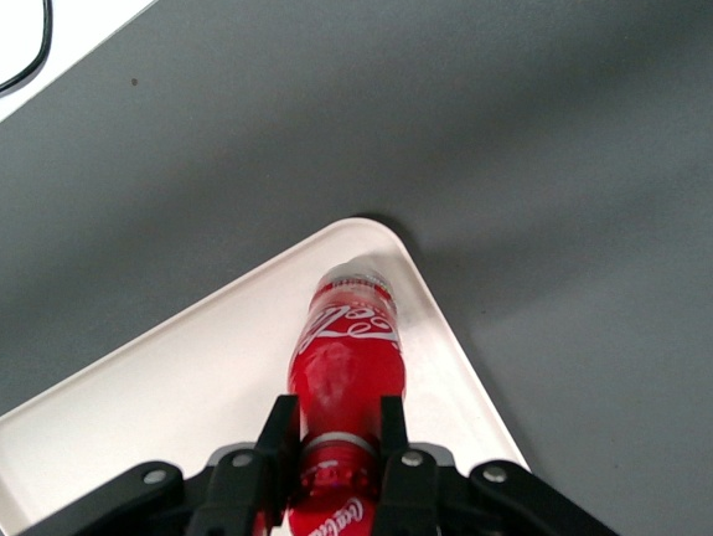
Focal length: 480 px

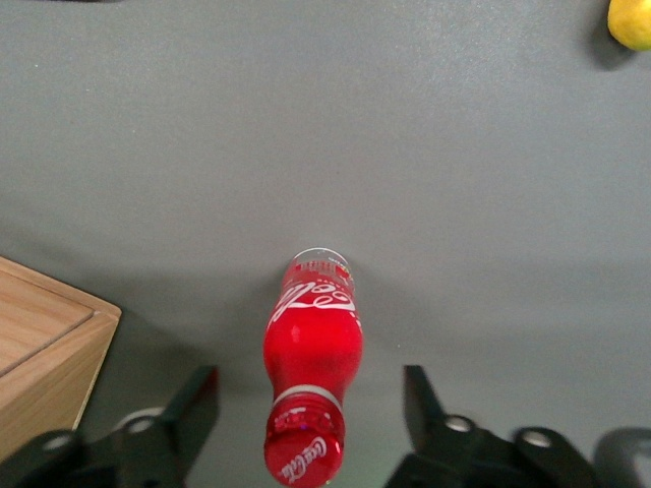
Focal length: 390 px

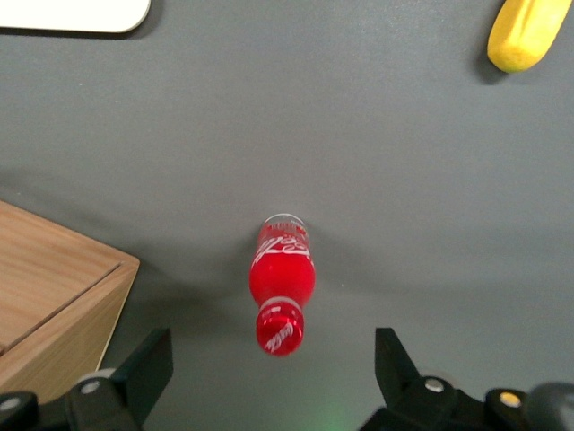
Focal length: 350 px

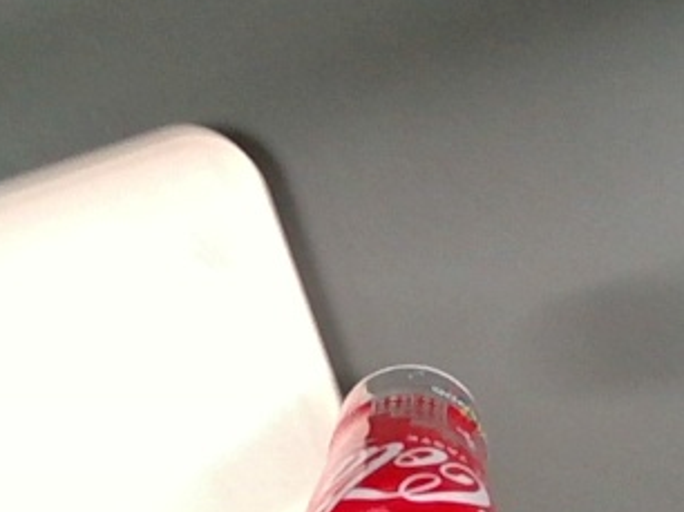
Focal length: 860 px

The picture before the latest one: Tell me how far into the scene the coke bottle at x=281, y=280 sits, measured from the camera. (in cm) Looking through the camera, the coke bottle at x=281, y=280 is about 23.8 centimeters away.
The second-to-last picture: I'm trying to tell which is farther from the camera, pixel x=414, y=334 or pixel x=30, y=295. Between pixel x=414, y=334 and pixel x=30, y=295, the one lying at greater depth is pixel x=414, y=334.
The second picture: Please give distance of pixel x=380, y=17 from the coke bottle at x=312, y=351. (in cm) A straight line from pixel x=380, y=17 to the coke bottle at x=312, y=351 would be 22.2 centimeters long.
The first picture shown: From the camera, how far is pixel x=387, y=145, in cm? Seen from the camera, pixel x=387, y=145 lies at a depth of 29.5 centimeters.
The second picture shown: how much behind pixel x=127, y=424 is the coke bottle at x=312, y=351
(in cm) Along the optical axis, the coke bottle at x=312, y=351 is offset behind pixel x=127, y=424 by 7.2 centimeters.
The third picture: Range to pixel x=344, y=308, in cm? The image puts pixel x=344, y=308 at a depth of 39.1 centimeters.
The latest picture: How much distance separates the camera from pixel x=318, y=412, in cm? From where the picture was taken, pixel x=318, y=412 is about 43.4 centimeters away.
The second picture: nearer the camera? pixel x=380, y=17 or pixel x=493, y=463 In the depth comparison of pixel x=380, y=17 and pixel x=493, y=463, the closer one is pixel x=493, y=463.
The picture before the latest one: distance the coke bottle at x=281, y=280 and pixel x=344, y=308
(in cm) distance from the coke bottle at x=281, y=280 to pixel x=344, y=308 is roughly 17.8 centimeters
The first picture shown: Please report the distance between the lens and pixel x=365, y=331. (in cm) By my estimate, pixel x=365, y=331 is 20.1 centimeters from the camera.
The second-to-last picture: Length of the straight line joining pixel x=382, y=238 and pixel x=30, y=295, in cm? Pixel x=30, y=295 lies at a distance from pixel x=382, y=238 of about 31.4 centimeters.
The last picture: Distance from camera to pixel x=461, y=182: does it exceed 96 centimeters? nope
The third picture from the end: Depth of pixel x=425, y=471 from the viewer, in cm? In camera coordinates, pixel x=425, y=471 has a depth of 7.7 centimeters.
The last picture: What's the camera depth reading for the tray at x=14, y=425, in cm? The distance from the camera to the tray at x=14, y=425 comes out to 45.7 centimeters.
